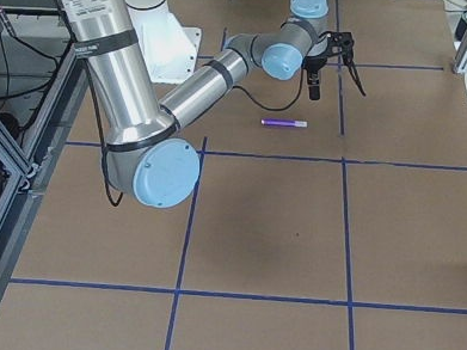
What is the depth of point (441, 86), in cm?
140.5
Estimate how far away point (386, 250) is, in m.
1.085
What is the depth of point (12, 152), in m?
2.025
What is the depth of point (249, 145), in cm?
127.0
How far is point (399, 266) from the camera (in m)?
1.057
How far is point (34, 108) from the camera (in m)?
2.314
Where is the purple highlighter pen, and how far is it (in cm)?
(265, 121), 131.5 cm
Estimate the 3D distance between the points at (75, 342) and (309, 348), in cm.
50.8
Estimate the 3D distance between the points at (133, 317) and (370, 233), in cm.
60.1
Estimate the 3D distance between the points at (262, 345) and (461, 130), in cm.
84.6
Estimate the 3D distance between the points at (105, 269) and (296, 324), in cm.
47.0
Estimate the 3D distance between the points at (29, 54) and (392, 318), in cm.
248.3
